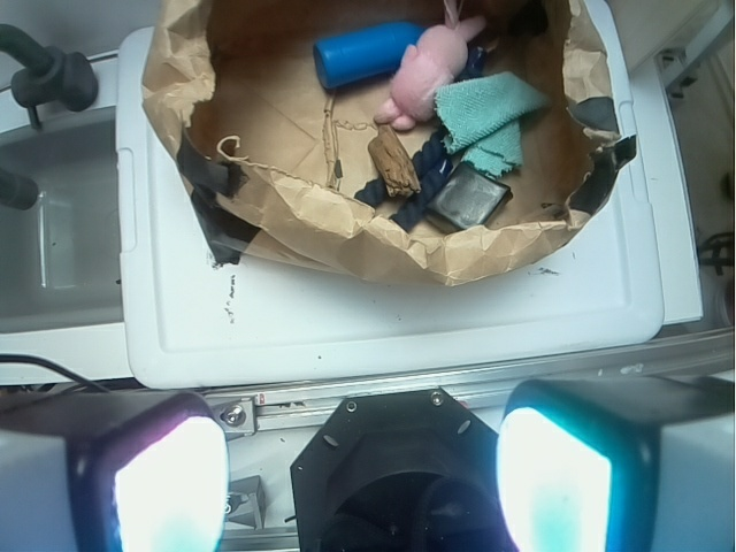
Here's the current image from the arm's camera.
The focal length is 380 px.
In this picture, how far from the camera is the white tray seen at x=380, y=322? 10.8 in
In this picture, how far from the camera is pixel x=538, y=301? 10.6 in
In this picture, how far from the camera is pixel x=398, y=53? 10.3 in
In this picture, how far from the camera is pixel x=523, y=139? 10.7 in
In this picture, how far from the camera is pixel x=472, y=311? 10.7 in
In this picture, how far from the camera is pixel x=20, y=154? 12.4 in
